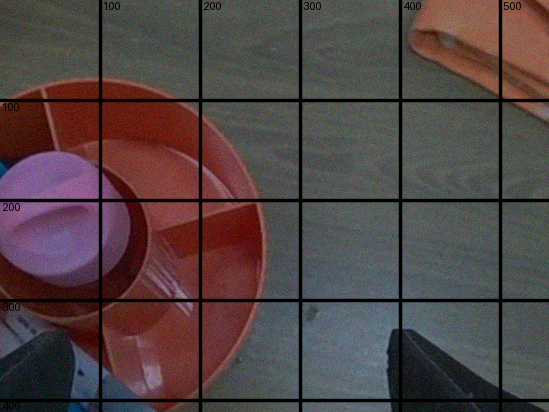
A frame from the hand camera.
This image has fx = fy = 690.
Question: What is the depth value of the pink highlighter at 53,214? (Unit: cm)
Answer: 21.7

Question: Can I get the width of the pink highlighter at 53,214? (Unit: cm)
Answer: 4.7

